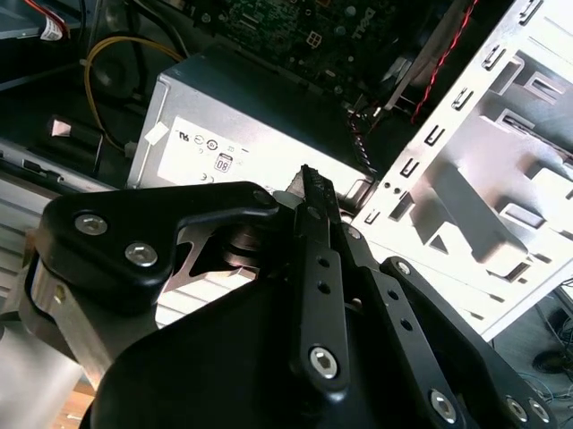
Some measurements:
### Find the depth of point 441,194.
I'd estimate 36.7cm.

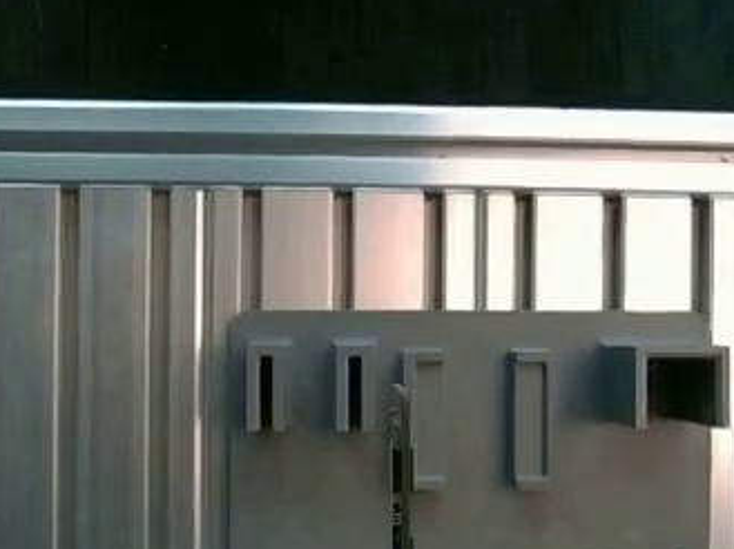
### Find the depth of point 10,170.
I'd estimate 38.2cm.

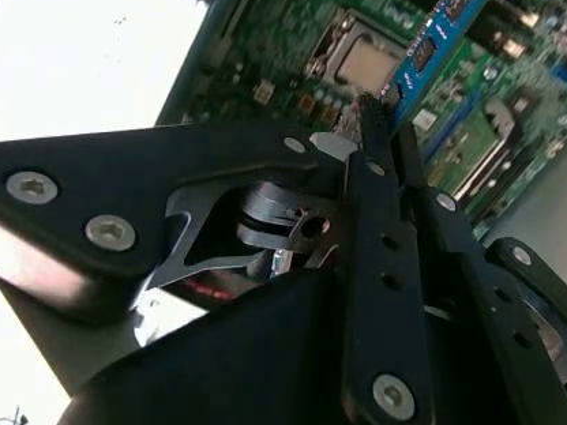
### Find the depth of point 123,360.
I'd estimate 6.7cm.

